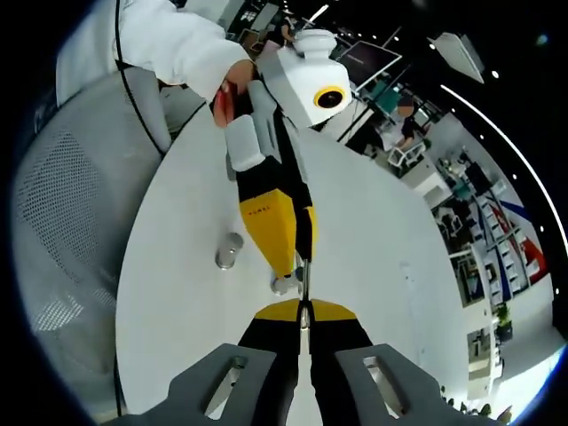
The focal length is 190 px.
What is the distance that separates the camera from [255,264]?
24.9 centimetres

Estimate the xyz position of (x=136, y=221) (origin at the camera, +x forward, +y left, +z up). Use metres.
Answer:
(0.183, 0.212, -0.006)

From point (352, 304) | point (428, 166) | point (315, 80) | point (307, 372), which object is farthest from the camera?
point (428, 166)

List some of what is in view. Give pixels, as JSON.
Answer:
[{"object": "cotter pin", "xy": [303, 282]}]

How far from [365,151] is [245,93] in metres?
2.477

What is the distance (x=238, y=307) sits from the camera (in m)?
0.205

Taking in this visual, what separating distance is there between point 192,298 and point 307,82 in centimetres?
24.3

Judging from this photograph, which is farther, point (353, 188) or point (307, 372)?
point (353, 188)

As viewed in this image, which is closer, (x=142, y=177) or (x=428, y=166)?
(x=142, y=177)

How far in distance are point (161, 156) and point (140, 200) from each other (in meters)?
0.088

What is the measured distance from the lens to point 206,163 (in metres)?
0.291

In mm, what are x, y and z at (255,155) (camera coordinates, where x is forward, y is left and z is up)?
(103, 23, 35)

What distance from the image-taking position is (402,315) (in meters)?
0.340

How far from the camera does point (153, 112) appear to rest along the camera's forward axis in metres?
0.200

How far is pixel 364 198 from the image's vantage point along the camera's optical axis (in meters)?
0.500

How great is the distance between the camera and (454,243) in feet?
10.884

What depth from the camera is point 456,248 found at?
3.286m

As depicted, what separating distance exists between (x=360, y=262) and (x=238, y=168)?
325 mm
